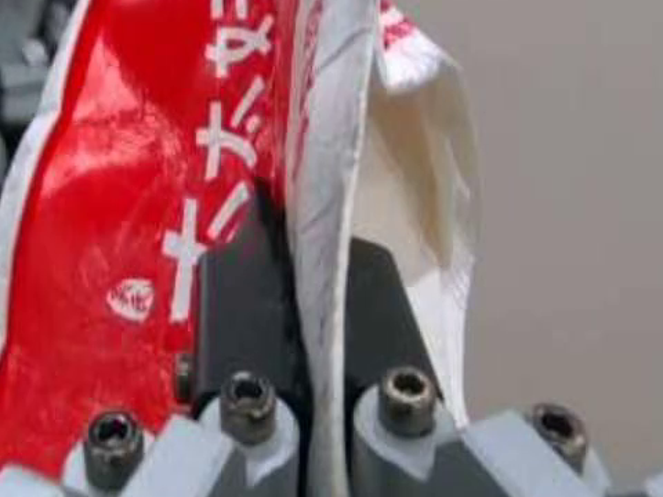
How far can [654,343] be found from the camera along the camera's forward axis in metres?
1.112

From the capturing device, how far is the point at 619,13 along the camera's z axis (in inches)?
44.73

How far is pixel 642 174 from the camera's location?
1.118 m

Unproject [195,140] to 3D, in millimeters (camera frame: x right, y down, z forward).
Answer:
(-30, -18, 145)

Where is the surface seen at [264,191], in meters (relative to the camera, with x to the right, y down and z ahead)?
(-0.014, -0.009, 0.140)

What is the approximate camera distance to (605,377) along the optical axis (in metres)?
1.164

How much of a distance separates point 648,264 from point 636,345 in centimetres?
9.7

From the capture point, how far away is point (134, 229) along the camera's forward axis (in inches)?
5.49

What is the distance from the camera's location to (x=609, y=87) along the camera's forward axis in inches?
45.24

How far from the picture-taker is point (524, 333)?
4.130 ft

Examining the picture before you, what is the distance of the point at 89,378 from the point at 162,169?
1.47 inches

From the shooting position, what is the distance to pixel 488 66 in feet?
4.255

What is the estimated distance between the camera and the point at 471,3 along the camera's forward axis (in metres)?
1.319

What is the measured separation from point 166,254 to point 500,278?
1.199 meters

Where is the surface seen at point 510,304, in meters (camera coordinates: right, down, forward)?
(0.314, 0.074, 1.277)
